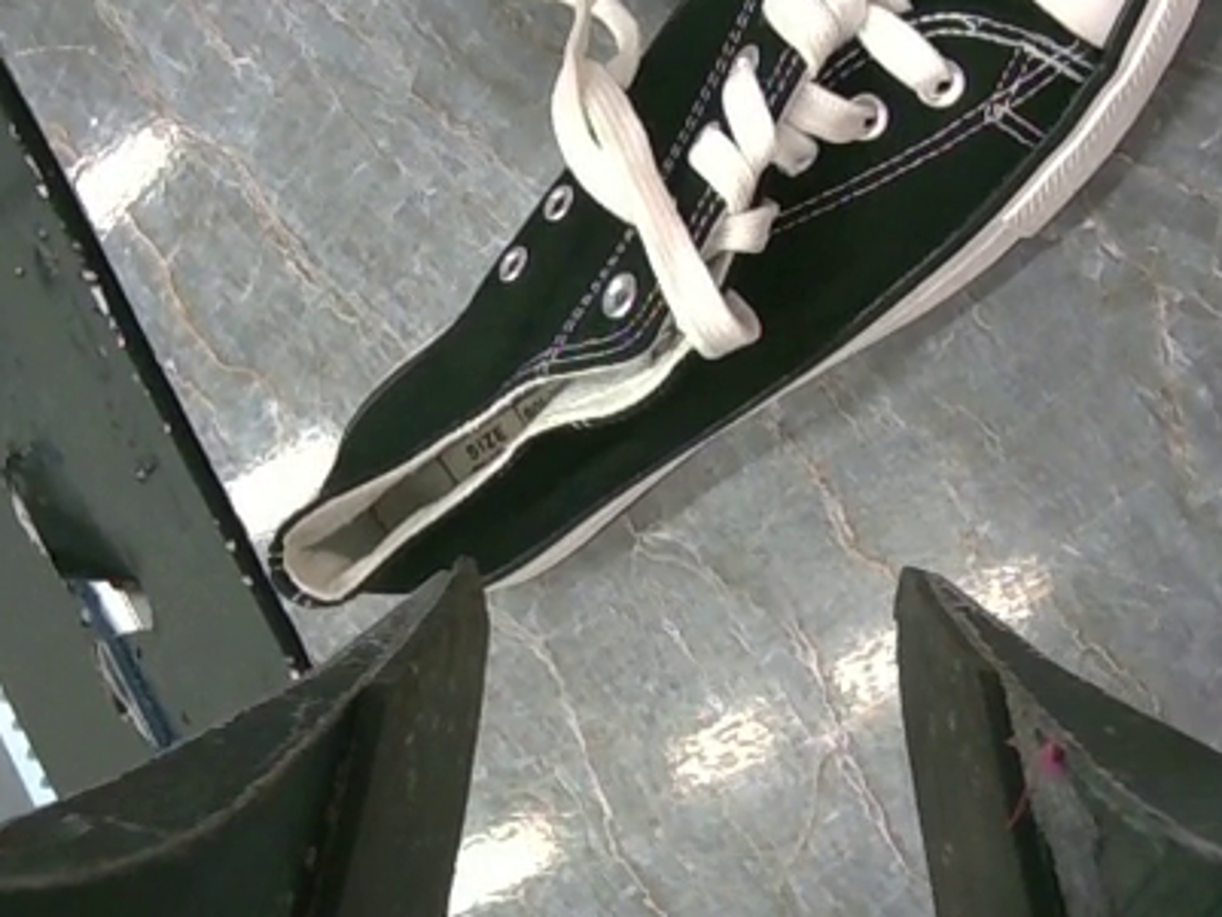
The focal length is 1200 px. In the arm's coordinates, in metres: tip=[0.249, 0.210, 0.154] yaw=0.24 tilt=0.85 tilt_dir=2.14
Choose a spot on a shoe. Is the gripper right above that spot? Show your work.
Shoe: pixel (943, 10)
Going straight down, the gripper lands at: (905, 479)
Error right in the picture ≈ 0.015 m
Error up in the picture ≈ 0.095 m
Picture right, in the arm's axes = (cos(yaw), sin(yaw)) = (cos(0.24), sin(0.24)) = (0.971, 0.238)
Picture up, in the arm's axes = (-sin(yaw), cos(yaw)) = (-0.238, 0.971)
Move = error right × picture right + error up × picture up = 0.015 × (0.971, 0.238) + 0.095 × (-0.238, 0.971) = (-0.008, 0.096) m
New position = tip + move = (0.249, 0.210) + (-0.008, 0.096) = (0.241, 0.306) m
Distance to move = √((-0.008)² + 0.096²) = 0.096 m
Lined up (within 0.02 m)? 0.096 ≥ 0.02, so no
